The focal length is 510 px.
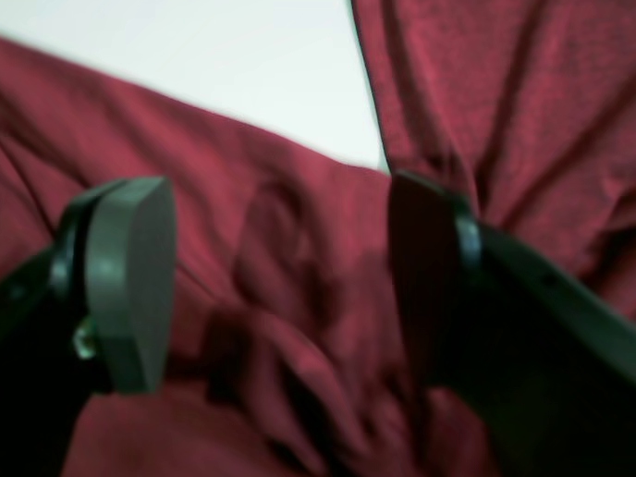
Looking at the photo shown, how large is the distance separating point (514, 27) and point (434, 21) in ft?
0.11

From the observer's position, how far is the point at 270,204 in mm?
215

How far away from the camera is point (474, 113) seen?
0.21 m

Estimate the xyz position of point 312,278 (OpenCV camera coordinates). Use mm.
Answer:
(-3, 17, 211)

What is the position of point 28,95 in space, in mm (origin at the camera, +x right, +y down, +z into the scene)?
(-129, -64, 214)

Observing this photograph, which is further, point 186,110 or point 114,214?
point 186,110

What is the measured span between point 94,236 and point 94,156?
0.513 feet

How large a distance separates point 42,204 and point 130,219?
0.527ft

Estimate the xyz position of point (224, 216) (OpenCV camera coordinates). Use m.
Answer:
(-0.041, -0.009, 0.216)

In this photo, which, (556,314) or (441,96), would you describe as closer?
(556,314)

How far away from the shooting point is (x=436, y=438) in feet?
0.67

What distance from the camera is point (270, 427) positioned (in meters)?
0.20

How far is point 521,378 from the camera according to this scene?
0.08 metres

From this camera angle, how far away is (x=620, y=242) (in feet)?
0.70

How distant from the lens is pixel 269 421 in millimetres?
203

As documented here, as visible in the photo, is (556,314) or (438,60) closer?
(556,314)

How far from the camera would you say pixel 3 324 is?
6.5 centimetres

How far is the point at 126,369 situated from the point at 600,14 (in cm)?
23.2

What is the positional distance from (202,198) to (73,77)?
8.0 centimetres

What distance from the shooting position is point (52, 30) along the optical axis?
0.22 meters

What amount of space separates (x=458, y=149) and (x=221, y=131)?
3.89 inches
